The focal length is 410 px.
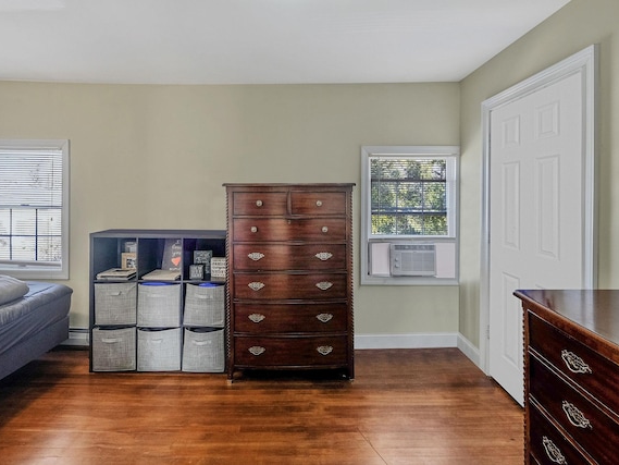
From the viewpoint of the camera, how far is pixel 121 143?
146 inches

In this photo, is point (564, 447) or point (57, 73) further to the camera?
point (57, 73)

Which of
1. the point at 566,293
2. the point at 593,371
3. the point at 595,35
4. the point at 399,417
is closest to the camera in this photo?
the point at 593,371

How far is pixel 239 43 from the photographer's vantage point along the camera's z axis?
2790mm

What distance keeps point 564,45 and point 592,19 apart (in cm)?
22

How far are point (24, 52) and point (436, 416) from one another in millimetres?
3848

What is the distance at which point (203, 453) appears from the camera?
2192 millimetres

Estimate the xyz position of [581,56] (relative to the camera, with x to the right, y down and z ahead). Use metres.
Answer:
(1.39, -0.90, 2.12)

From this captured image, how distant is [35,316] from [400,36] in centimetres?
329

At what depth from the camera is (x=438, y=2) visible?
89.4 inches

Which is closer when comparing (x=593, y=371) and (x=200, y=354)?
(x=593, y=371)

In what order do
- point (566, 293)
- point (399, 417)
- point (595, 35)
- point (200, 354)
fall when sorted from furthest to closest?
point (200, 354)
point (399, 417)
point (595, 35)
point (566, 293)

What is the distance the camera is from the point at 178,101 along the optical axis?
3.71 meters

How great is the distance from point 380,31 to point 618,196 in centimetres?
165

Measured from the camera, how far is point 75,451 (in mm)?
2197

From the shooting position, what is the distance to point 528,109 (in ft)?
8.59

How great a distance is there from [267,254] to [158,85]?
77.0 inches

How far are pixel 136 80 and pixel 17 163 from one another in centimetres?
138

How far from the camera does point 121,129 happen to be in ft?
12.1

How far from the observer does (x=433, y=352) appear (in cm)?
372

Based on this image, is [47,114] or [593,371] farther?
[47,114]

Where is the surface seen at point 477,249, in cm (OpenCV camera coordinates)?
(139, 14, 341)

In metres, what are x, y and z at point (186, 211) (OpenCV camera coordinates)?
(-1.14, -0.19, 3.75)
